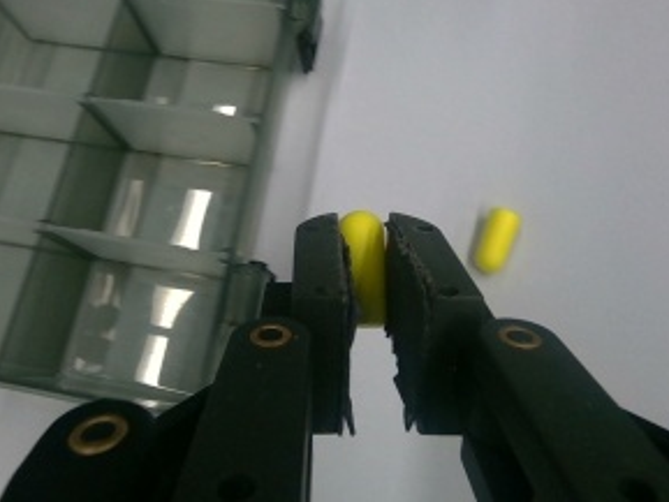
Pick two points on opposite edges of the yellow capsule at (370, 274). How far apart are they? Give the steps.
Actual span ≈ 2.1 cm
Endpoints: (358, 210), (380, 324)
Apparent span = √((380 − 358)² + (324 − 210)²) = 116 px
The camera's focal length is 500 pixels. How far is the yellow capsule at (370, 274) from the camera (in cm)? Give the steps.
Distance from the camera = focal length × actual span / apparent span = 500 × 2.1 / 116 = 9.1 cm
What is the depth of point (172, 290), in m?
0.199
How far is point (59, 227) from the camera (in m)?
0.164
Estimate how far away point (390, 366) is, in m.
0.191
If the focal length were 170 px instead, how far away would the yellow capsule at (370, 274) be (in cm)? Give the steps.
Distance from the camera = focal length × actual span / apparent span = 170 × 2.1 / 116 = 3.1 cm
